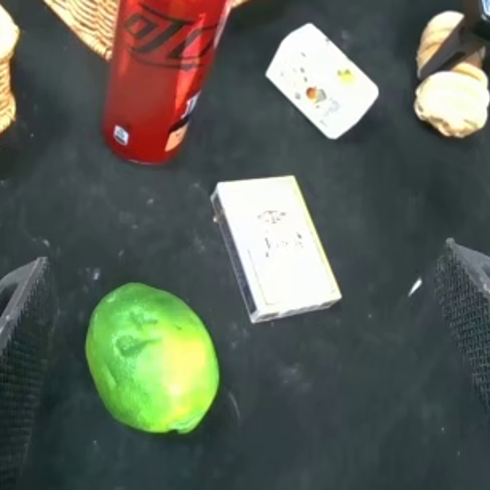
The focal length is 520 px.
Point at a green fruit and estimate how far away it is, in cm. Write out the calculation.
Position in the image: (152, 358)
Edges: (152, 288), (152, 431)
Apparent size = 431 - 288 = 143 px
True size ~ 7.2 cm
Depth = focal length * true size / apparent size = 520 * 7.2 / 143 = 26.2 cm
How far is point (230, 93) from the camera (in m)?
0.411
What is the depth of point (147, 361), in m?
0.245
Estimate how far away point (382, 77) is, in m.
0.475
